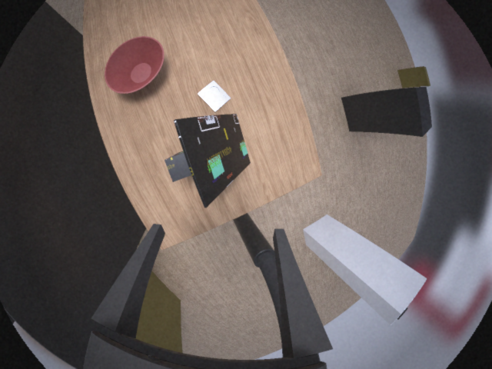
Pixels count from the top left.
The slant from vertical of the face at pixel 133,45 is 32 deg.
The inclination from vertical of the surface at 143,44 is 32 deg.
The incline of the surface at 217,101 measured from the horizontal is 1 deg.
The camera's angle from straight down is 21 deg.
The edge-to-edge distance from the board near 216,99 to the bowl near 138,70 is 12 centimeters.
